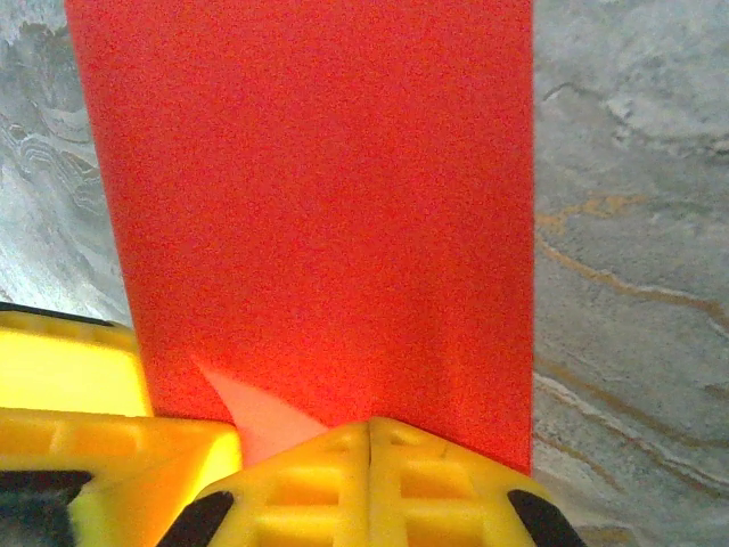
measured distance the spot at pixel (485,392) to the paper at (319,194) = 4.7 cm.
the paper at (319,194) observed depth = 8.5 cm.
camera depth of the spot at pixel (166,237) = 11.5 cm.
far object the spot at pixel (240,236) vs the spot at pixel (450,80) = The spot at pixel (240,236).
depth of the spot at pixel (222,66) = 9.0 cm.
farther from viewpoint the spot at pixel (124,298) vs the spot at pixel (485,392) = The spot at pixel (124,298).
